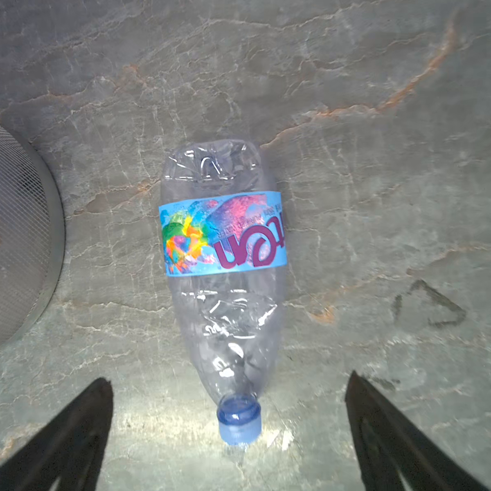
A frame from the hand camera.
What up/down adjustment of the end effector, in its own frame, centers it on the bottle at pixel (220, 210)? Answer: Up: 2.2cm.
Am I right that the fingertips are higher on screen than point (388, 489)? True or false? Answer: True.
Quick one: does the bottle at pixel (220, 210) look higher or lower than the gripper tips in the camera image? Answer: Higher.
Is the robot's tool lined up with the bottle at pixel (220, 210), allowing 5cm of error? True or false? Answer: True.
